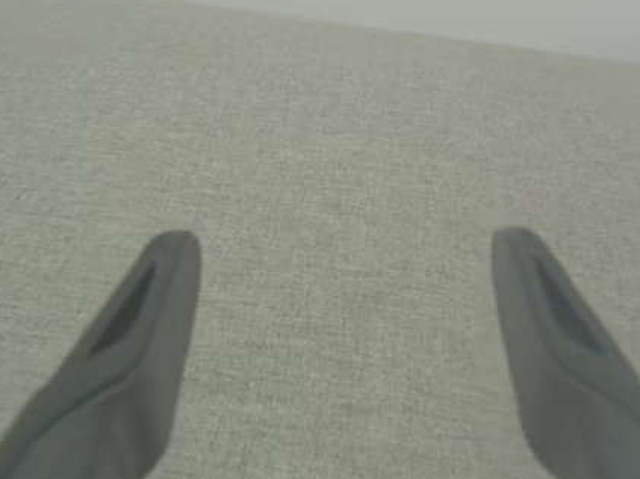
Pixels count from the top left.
what depth is pixel [422, 225] at
A: 123.0cm B: 14.1cm C: 59.8cm D: 29.1cm
D
distance camera pixel [309, 445]
A: 36.1cm B: 100.7cm C: 60.3cm D: 21.6cm
D
How far away does pixel [260, 112] sit from the point where this was shot?
A: 35.5cm B: 9.8cm C: 18.7cm
A
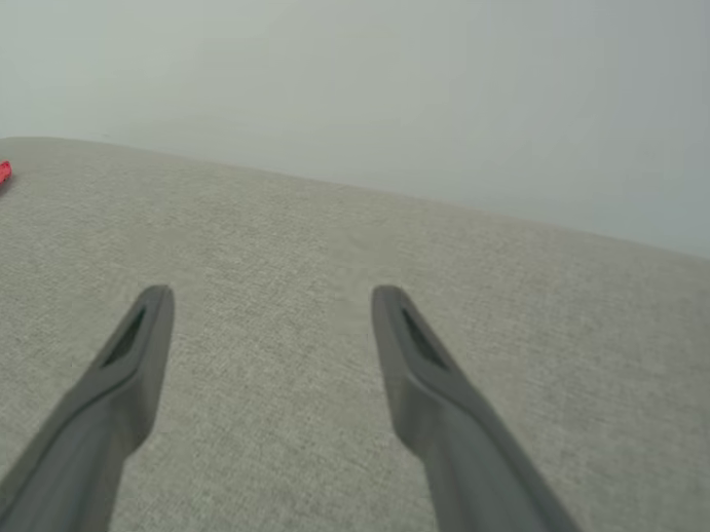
what depth is pixel [334, 188] at
A: 19.4cm B: 27.5cm C: 39.1cm D: 55.4cm
C
distance camera pixel [549, 128]
A: 47.2cm B: 70.2cm C: 155.8cm D: 104.6cm
A
How far away does pixel [692, 222] sit from the point where this was shot?
A: 23.6cm B: 46.5cm
B
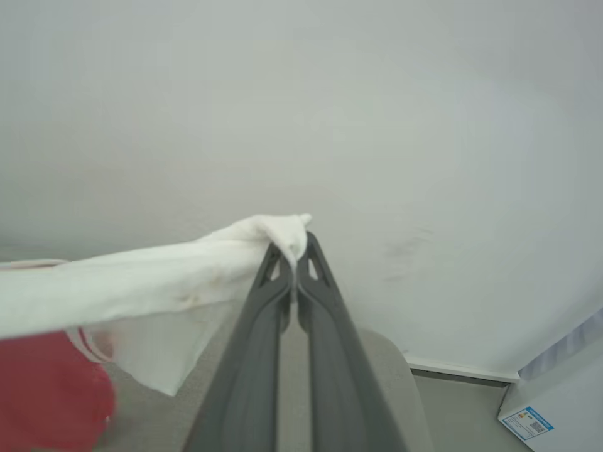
what depth is pixel [333, 165] at
A: 52.5cm B: 26.4cm C: 6.7cm D: 13.2cm
A
distance camera pixel [179, 110]
A: 92.3cm B: 47.2cm
B
How far away does pixel [76, 49] sit from the point where this was shot?
A: 181.7cm B: 377.9cm C: 42.0cm D: 87.4cm
C
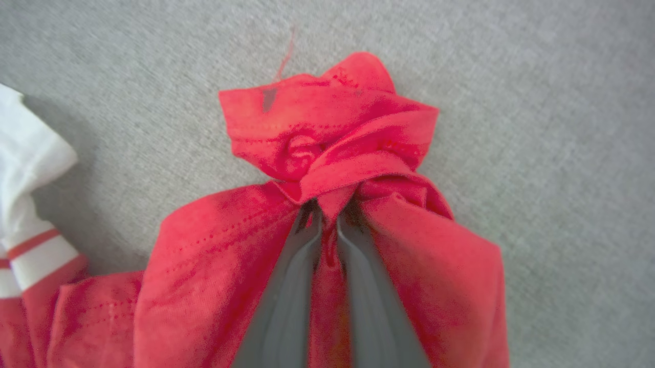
what depth is pixel [107, 169] at
A: 52.9cm B: 11.0cm C: 116.3cm D: 24.1cm
B
distance camera pixel [328, 149]
A: 16.9cm B: 8.5cm
B
How far away does pixel [115, 240] sit from the point where this was shot?
A: 11.2cm B: 16.8cm C: 25.4cm
A
